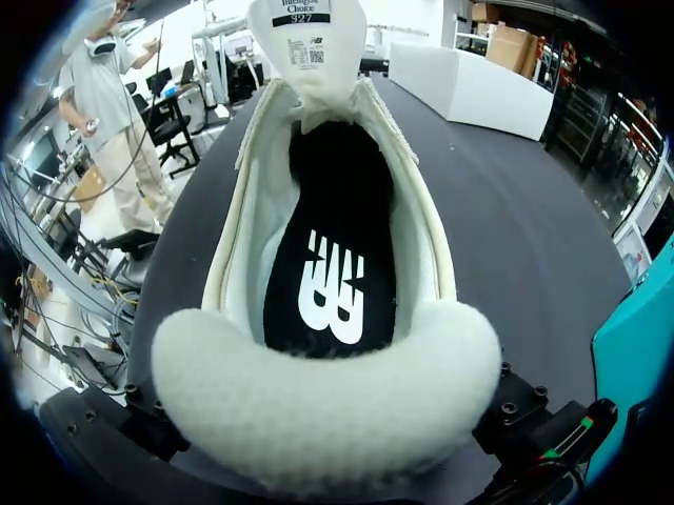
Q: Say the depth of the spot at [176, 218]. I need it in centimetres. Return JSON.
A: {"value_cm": 18.9}
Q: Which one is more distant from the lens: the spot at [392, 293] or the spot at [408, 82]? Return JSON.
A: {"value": "spot at [408, 82]"}
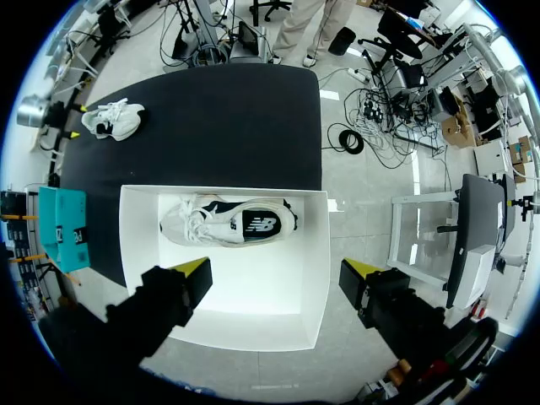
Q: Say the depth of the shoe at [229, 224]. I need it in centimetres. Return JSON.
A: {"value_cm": 29.5}
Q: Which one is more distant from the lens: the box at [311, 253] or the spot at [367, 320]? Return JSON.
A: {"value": "box at [311, 253]"}
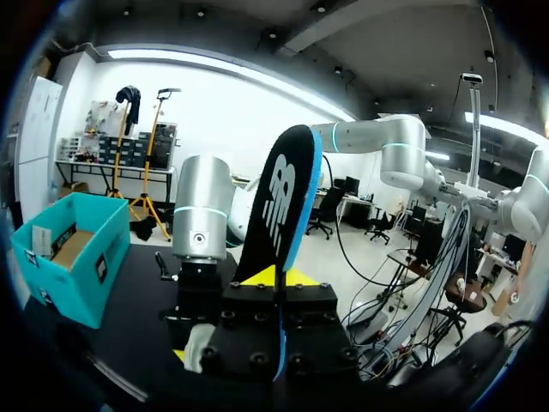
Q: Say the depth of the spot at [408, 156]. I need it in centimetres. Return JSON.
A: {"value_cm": 33.2}
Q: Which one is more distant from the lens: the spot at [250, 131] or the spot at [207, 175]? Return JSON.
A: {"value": "spot at [250, 131]"}
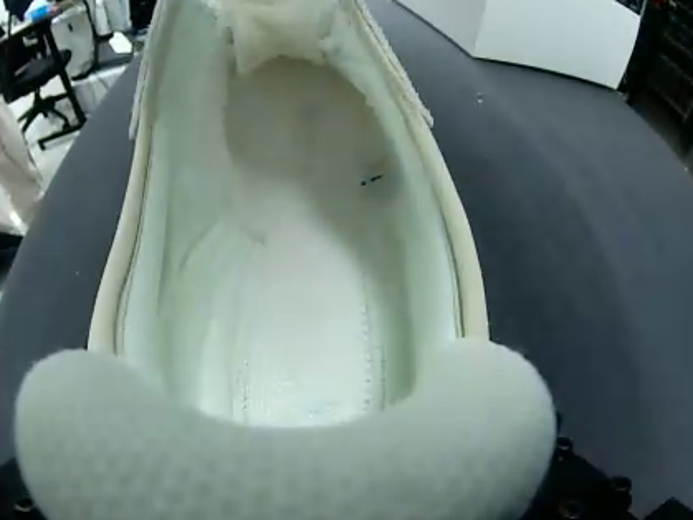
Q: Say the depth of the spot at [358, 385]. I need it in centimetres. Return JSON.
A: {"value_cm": 12.0}
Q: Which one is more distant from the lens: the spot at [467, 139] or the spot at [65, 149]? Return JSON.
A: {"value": "spot at [65, 149]"}
